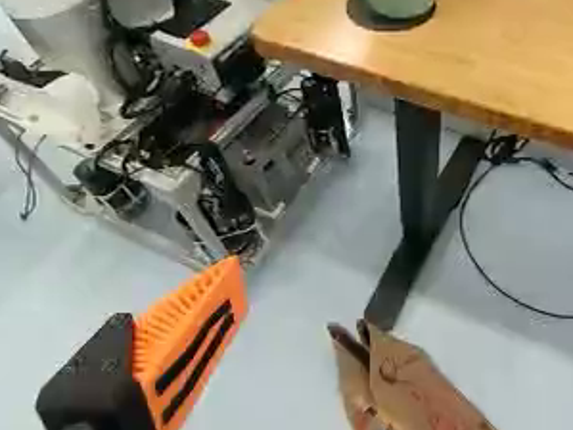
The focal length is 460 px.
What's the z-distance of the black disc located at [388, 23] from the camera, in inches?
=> 16.6 inches
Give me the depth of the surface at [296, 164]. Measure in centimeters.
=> 109.4 centimeters
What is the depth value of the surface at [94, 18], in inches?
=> 28.6 inches
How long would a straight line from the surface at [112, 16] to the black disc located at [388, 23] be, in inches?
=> 19.6 inches
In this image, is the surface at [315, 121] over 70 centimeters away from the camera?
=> yes
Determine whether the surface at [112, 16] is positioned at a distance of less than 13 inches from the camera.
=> no
